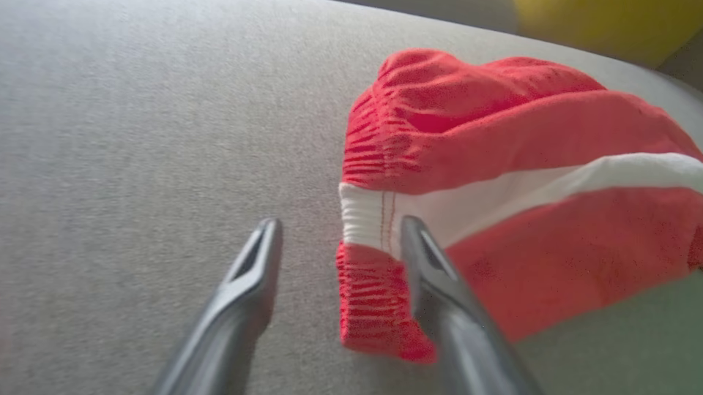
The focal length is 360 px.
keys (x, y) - Keys not found
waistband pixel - x=367, y=210
